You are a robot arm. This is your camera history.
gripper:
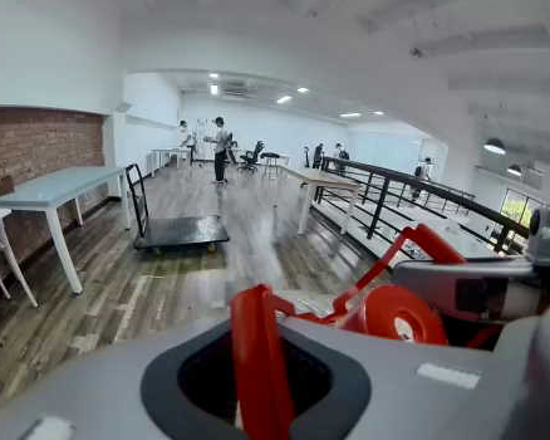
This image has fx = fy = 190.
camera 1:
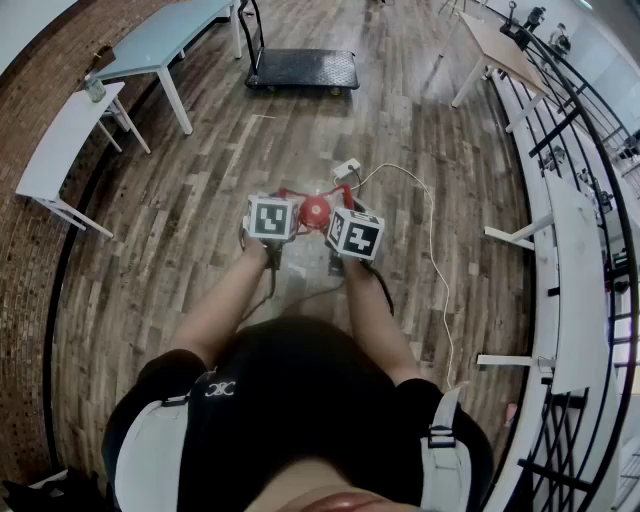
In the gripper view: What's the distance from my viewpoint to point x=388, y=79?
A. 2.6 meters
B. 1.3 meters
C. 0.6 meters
A.
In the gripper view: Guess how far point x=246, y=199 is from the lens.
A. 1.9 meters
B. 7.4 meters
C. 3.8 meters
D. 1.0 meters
C.
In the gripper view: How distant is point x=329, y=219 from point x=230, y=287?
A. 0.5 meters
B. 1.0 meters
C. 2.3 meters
C.
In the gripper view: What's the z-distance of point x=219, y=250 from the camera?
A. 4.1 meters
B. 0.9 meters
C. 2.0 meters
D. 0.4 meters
C.
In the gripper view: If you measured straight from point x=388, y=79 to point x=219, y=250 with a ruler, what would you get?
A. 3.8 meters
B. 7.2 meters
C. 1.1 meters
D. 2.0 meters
A.
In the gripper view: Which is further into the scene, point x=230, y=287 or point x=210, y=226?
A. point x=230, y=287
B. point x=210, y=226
B.
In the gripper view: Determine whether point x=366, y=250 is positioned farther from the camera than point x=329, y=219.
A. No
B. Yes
A.
